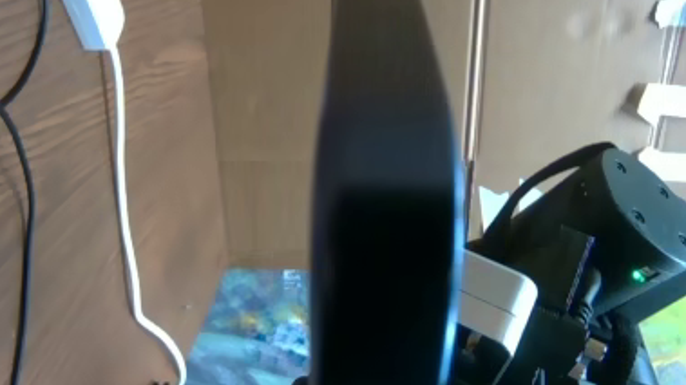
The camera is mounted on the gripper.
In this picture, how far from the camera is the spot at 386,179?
It's roughly 4.9 cm from the lens.
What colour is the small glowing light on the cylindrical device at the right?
Bright green
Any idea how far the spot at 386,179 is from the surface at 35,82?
Around 48.4 cm, point to point.
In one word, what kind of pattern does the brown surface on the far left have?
Woodgrain
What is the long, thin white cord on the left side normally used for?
It is normally used to carry electrical power or data to a device.
